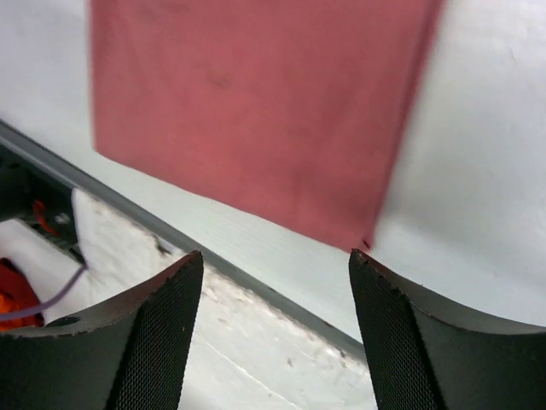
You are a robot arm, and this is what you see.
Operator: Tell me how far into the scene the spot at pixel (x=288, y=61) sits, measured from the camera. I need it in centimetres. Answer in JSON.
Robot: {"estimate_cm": 19.0}
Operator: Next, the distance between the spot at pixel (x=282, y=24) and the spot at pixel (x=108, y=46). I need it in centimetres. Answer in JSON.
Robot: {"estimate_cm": 15.9}
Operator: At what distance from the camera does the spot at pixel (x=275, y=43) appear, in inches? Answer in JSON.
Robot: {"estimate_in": 7.5}
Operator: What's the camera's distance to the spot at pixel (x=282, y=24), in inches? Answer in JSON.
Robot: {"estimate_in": 7.3}
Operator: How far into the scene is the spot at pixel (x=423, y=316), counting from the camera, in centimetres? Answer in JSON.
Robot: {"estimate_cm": 7.9}
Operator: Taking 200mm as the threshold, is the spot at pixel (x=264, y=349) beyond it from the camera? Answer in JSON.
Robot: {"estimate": true}
